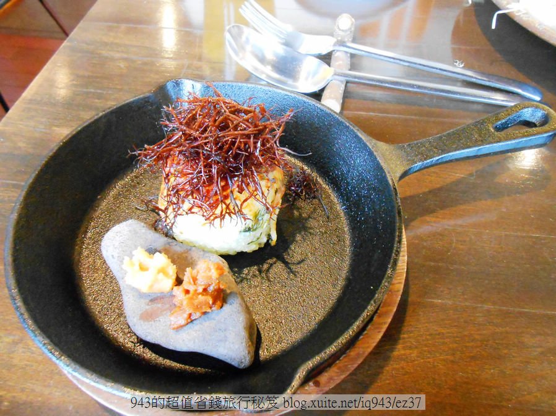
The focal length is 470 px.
Physically, the metal spoon at (322, 74) is about 8.1 inches in length.
Of the metal spoon at (322, 74) and the red shredded chili topping at (216, 154), the more remote from the camera is the metal spoon.
The skillet rim at (127, 390) measures 5.7 inches across.
